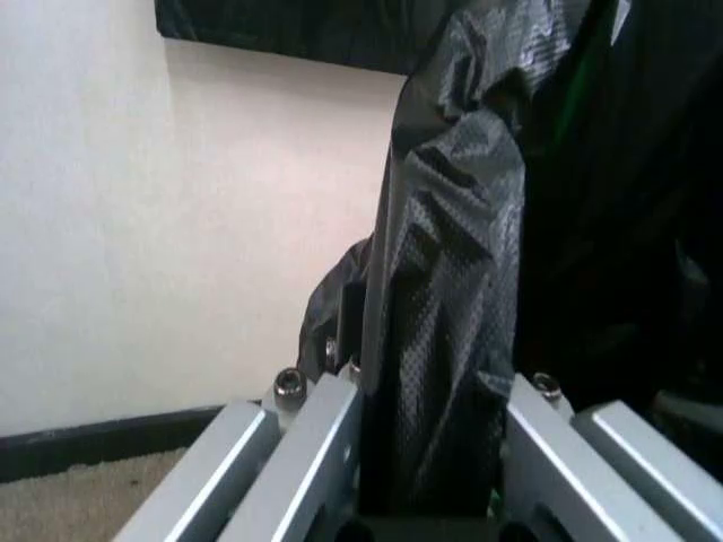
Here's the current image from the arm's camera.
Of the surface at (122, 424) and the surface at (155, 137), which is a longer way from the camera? The surface at (122, 424)
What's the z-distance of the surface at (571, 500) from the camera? 6 cm
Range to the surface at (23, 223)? 35 cm
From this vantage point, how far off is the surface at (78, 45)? 31 cm
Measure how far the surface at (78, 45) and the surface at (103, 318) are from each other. 22 cm
